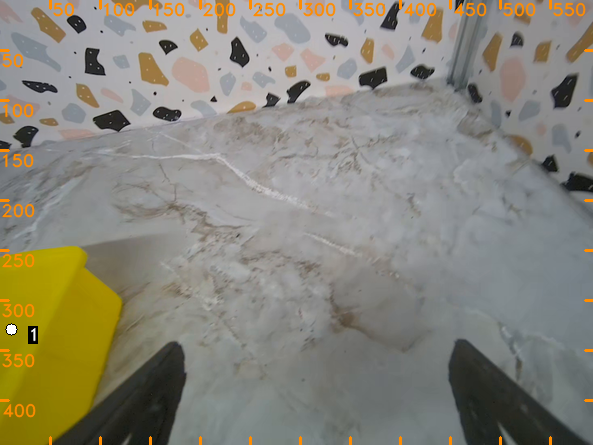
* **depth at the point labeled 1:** 21 cm.
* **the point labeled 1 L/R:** Left.
